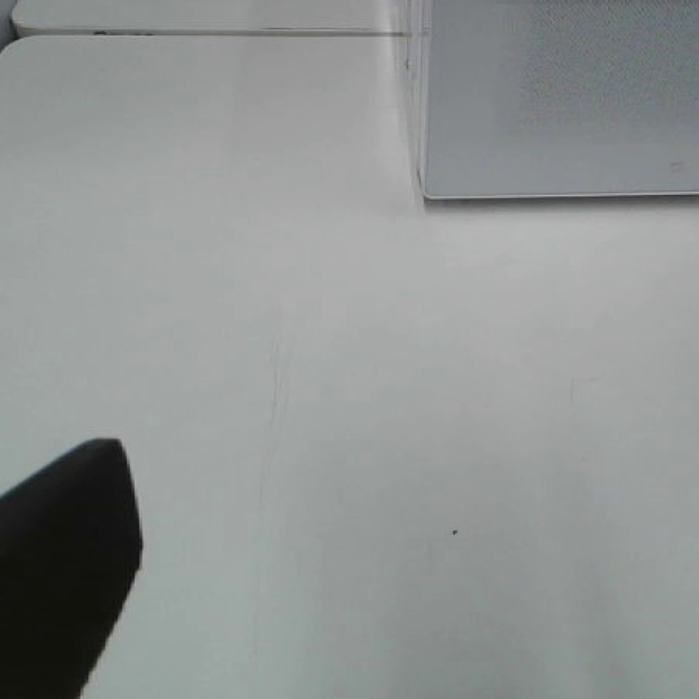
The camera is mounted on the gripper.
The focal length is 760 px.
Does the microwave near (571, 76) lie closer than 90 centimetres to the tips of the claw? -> yes
